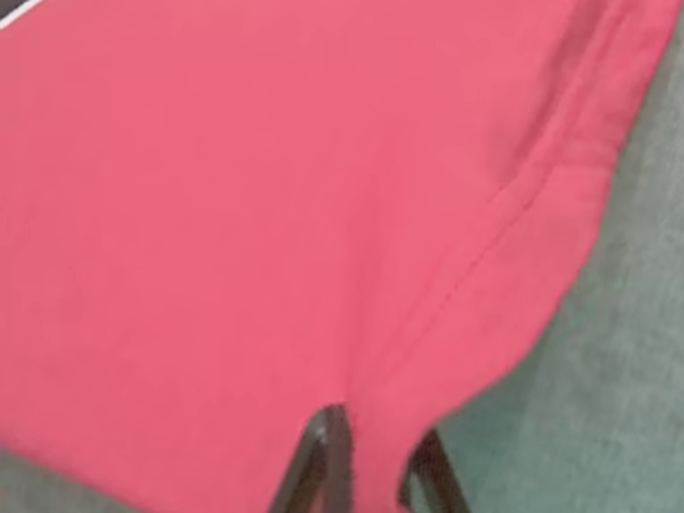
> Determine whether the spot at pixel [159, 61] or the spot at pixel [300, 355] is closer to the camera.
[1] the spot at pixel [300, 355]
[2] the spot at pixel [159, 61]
[1] the spot at pixel [300, 355]
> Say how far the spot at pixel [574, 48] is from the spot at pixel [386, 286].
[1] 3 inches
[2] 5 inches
[1] 3 inches
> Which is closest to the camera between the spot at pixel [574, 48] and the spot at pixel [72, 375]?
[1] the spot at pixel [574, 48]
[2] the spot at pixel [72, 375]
[2] the spot at pixel [72, 375]
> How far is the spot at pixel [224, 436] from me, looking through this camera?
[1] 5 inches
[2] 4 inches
[1] 5 inches
